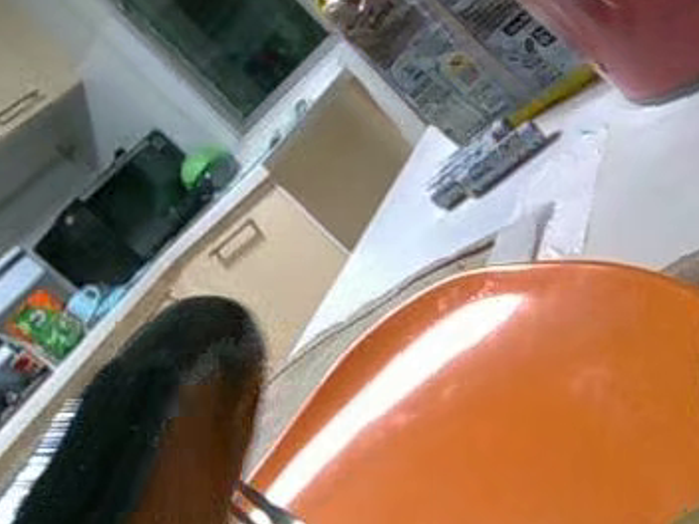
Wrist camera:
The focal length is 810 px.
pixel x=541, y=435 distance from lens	0.176 metres
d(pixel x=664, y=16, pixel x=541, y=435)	0.144 metres
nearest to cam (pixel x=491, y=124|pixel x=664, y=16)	pixel x=664, y=16
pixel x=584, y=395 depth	0.170 metres
